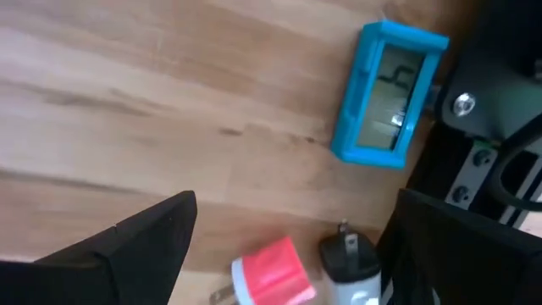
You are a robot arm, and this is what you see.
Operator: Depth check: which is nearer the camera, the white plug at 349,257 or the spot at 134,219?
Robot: The spot at 134,219.
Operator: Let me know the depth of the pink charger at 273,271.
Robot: ~13.4 centimeters.
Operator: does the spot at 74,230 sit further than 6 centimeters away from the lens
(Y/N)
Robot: Y.
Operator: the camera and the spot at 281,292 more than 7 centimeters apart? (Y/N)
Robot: Y.
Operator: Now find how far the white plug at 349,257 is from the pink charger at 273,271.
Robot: ~4.2 centimeters.
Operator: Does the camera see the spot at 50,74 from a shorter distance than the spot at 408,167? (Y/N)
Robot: Y.
